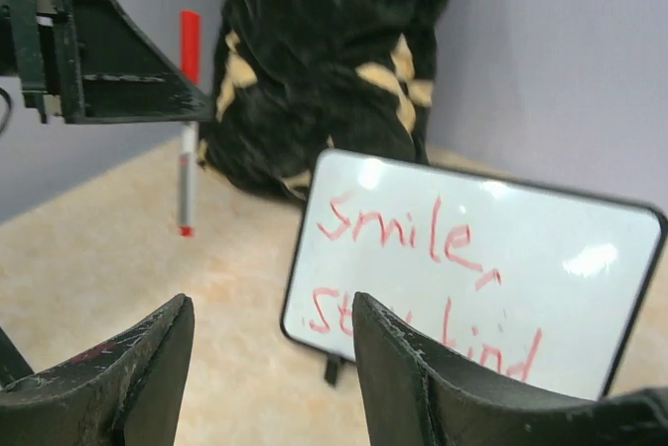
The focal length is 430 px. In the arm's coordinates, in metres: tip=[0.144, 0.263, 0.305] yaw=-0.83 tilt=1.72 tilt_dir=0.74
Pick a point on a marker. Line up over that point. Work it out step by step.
Marker: pixel (190, 19)
Going straight down, the gripper lands: below the image
Error right in the image ≈ -0.050 m
Error up in the image ≈ 0.174 m
Image right, in the arm's axes = (cos(yaw), sin(yaw)) = (cos(-0.83), sin(-0.83)) = (0.675, -0.738)
Image up, in the arm's axes = (-sin(yaw), cos(yaw)) = (0.738, 0.675)
Move = error right × image right + error up × image up = -0.050 × (0.675, -0.738) + 0.174 × (0.738, 0.675) = (0.095, 0.154) m
Target = tip + move = (0.144, 0.263) + (0.095, 0.154) = (0.239, 0.417) m
Distance to move = √(0.095² + 0.154²) = 0.181 m
Lined up before moving (within 0.02 m)? 0.181 ≥ 0.02, so no
